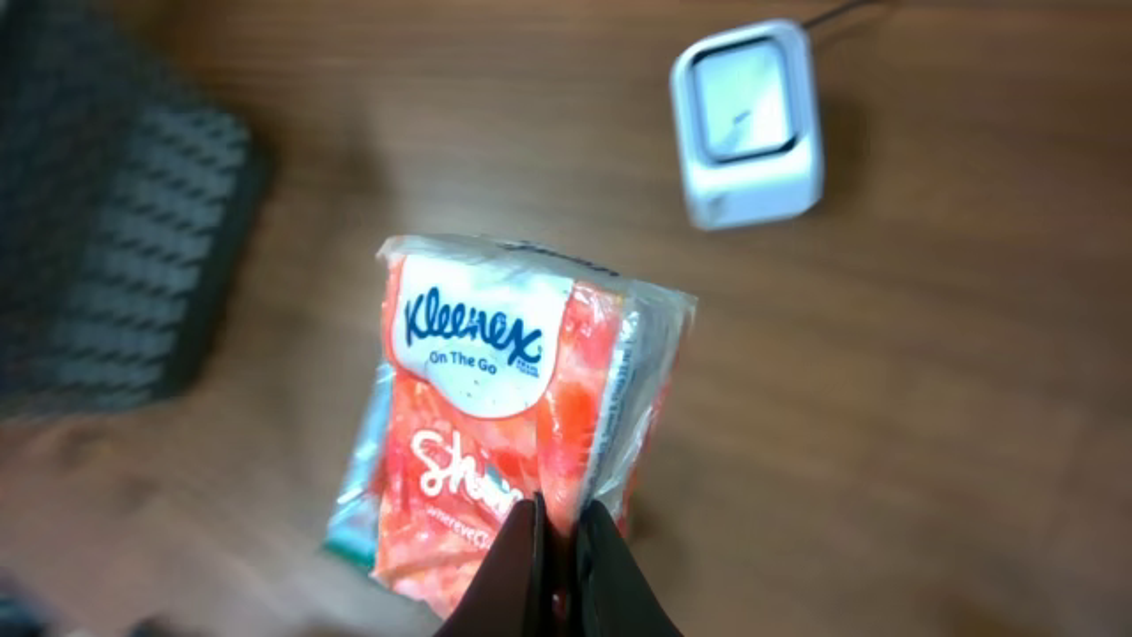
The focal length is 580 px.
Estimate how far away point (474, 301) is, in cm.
10.1
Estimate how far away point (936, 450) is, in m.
0.385
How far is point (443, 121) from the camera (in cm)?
59.3
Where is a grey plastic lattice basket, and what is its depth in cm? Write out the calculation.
Position in the image: (131, 165)
Edges: (134, 46), (134, 406)
Span in the image = 406 − 46 = 360 px
Real span ≈ 35.0 cm
Distance from the camera = focal length × real span / span in the image = 580 × 35.0 / 360 = 56.4 cm
